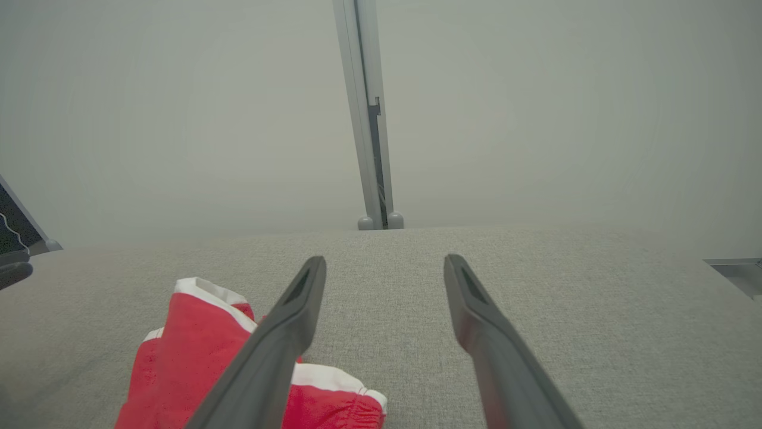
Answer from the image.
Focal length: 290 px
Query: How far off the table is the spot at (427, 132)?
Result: 7.3 centimeters
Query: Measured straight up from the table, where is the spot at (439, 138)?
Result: 5.9 centimeters
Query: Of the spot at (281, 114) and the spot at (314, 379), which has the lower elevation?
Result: the spot at (314, 379)
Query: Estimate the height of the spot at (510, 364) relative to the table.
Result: 13.3 centimeters
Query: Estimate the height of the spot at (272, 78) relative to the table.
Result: 19.4 centimeters
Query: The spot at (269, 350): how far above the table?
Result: 13.8 centimeters
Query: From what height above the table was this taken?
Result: 19.2 centimeters
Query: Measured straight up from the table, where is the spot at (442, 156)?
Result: 2.1 centimeters
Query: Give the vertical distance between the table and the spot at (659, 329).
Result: 0.0 centimeters
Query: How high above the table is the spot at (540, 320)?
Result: 0.0 centimeters
